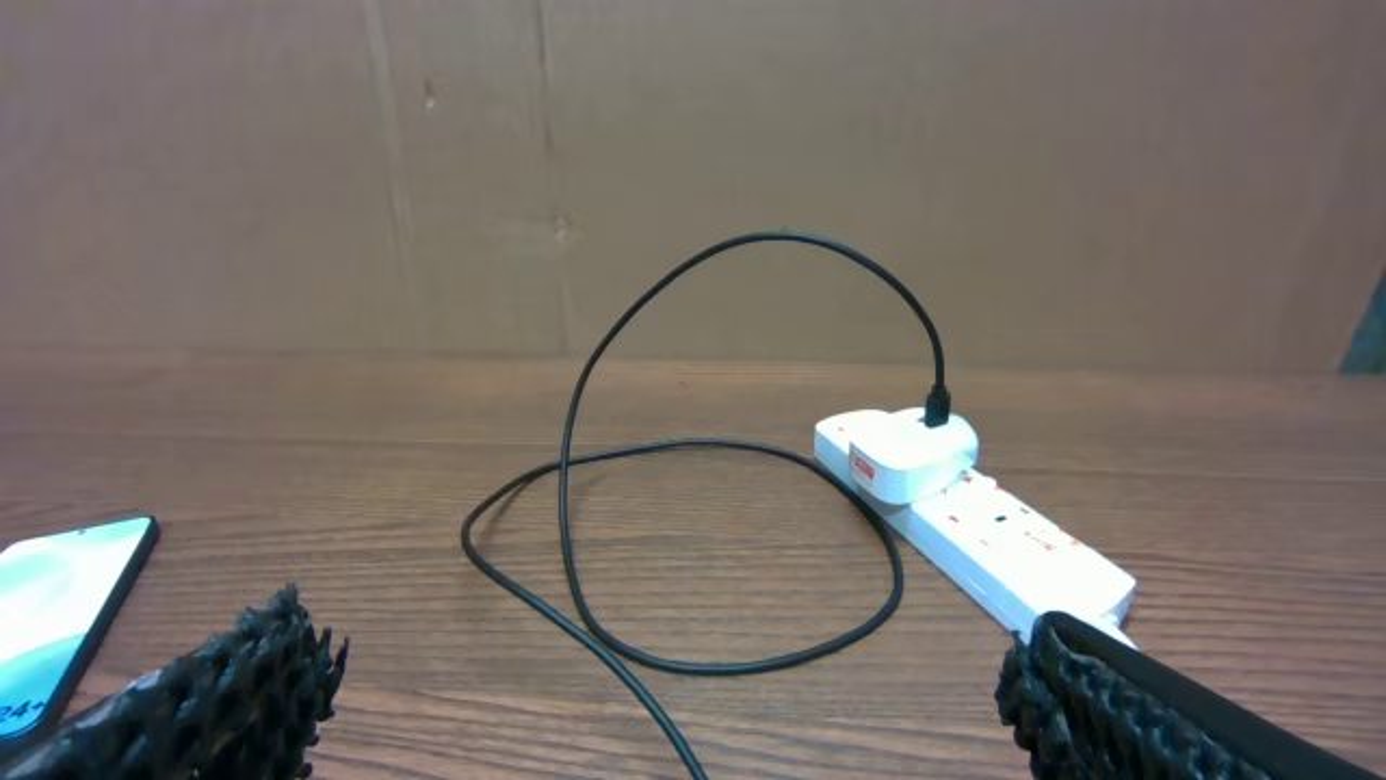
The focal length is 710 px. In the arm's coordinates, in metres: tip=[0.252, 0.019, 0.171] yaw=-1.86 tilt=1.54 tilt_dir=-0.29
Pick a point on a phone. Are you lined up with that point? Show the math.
Phone: at (70, 573)
Spot straight below the gripper: below the picture
Gap right in the picture ≈ -0.340 m
Gap up in the picture ≈ 0.222 m
Picture right, in the arm's axes = (cos(yaw), sin(yaw)) = (cos(-1.86), sin(-1.86)) = (-0.285, -0.958)
Picture up, in the arm's axes = (-sin(yaw), cos(yaw)) = (0.958, -0.285)
Move = gap right × picture right + gap up × picture up = -0.340 × (-0.285, -0.958) + 0.222 × (0.958, -0.285) = (0.310, 0.262) m
Target = tip + move = (0.252, 0.019) + (0.310, 0.262) = (0.562, 0.281) m
Length of the move = √(0.310² + 0.262²) = 0.406 m
Lined up (within 0.02 m)? 0.406 ≥ 0.02, so no
